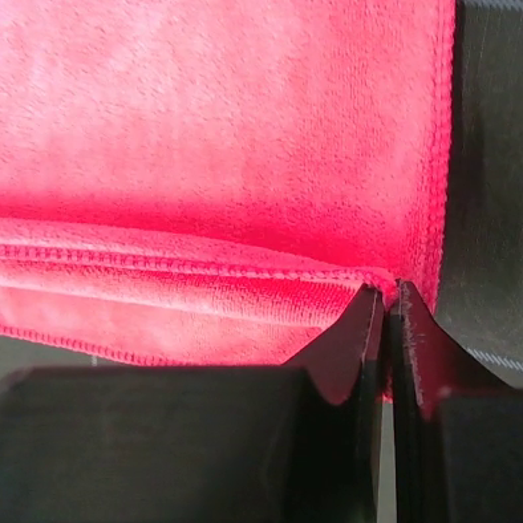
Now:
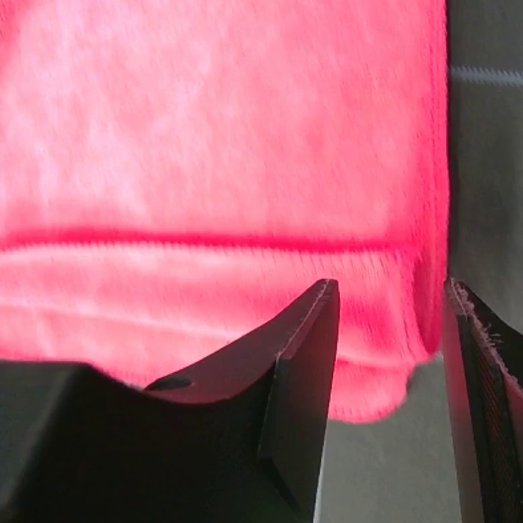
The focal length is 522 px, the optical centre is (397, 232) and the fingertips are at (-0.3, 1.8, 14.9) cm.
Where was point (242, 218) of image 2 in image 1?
[214, 175]
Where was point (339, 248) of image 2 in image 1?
[326, 216]
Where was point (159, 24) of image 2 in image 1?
out of view
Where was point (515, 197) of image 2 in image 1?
out of view
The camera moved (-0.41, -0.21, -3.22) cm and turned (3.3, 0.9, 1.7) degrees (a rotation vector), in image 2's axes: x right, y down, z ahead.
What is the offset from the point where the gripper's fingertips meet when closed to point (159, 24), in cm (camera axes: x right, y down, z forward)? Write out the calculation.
In image 1: out of view, so can't triangulate
Estimated depth: about 20.3 cm
Right of the camera: about -9.4 cm
Down from the camera: about -8.2 cm
From the fingertips = (right, down, depth) - fingertips = (-9.4, -8.2, 20.3) - (-0.3, 1.8, 14.9) = (-9.1, -10.0, 5.4) cm
Between the fingers? no
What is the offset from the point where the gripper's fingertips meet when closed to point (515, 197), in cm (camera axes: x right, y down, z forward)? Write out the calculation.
In image 1: out of view, so can't triangulate
Estimated depth: about 18.5 cm
Right of the camera = (x - centre x) * depth / focal length = (515 - 397) * 18.5 / 522 = 4.2 cm
Down from the camera = (y - centre y) * depth / focal length = (197 - 232) * 18.5 / 522 = -1.2 cm
From the fingertips = (right, down, depth) - fingertips = (4.2, -1.2, 18.5) - (-0.3, 1.8, 14.9) = (4.5, -3.0, 3.6) cm
Between the fingers? no
